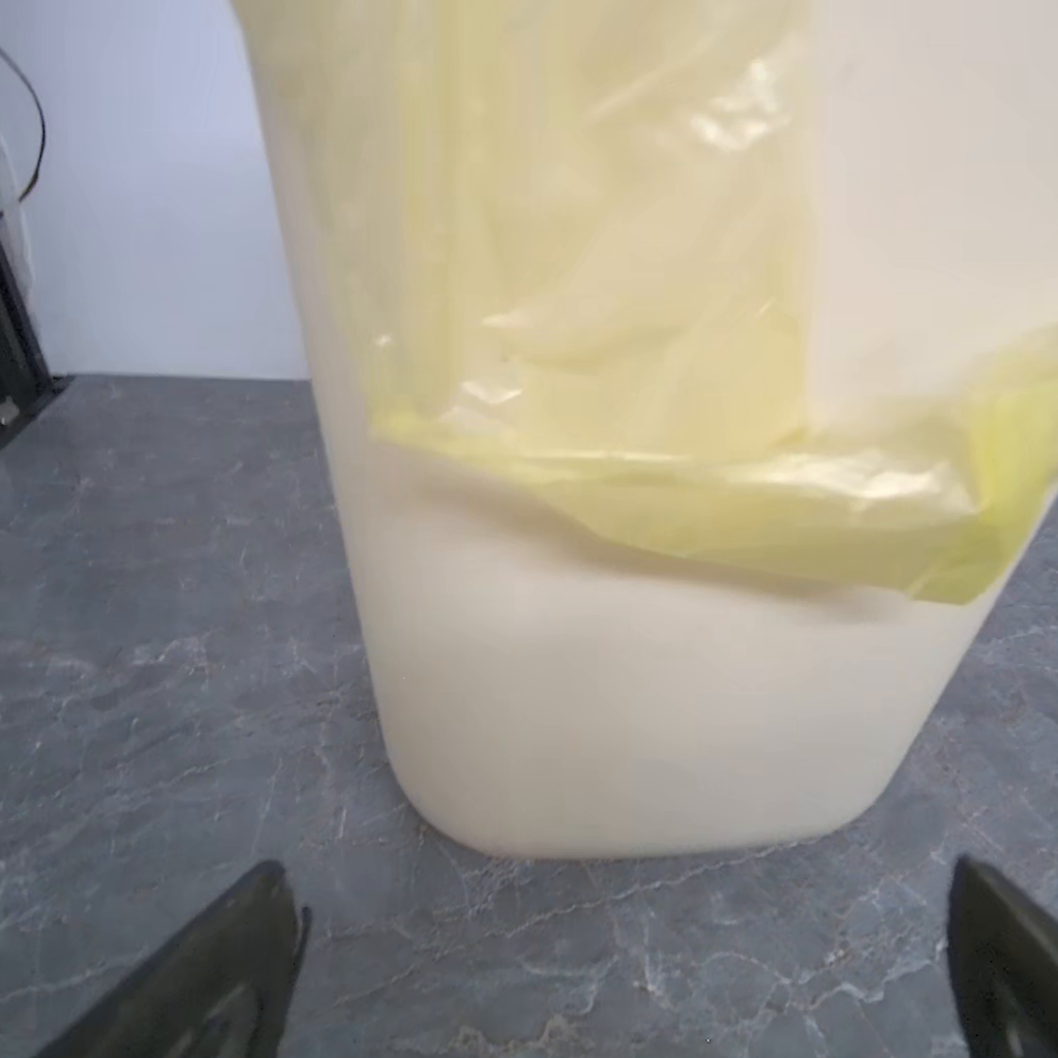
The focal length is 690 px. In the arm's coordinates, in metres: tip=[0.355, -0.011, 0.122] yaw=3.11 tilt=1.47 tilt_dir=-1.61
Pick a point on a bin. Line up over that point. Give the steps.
Bin: at (658, 669)
Where the gripper would land: below the image
Error right in the image ≈ 0.011 m
Error up in the image ≈ 0.058 m
Image right, in the arm's axes = (cos(yaw), sin(yaw)) = (cos(3.11), sin(3.11)) = (-1.000, 0.032)
Image up, in the arm's axes = (-sin(yaw), cos(yaw)) = (-0.032, -1.000)
Move = error right × image right + error up × image up = 0.011 × (-1.000, 0.032) + 0.058 × (-0.032, -1.000) = (-0.013, -0.058) m
Goal = tip + move = (0.355, -0.011) + (-0.013, -0.058) = (0.342, -0.069) m
Length of the move = √((-0.013)² + (-0.058)²) = 0.059 m
Lined up before the move (within 0.02 m)? 0.059 ≥ 0.02, so no
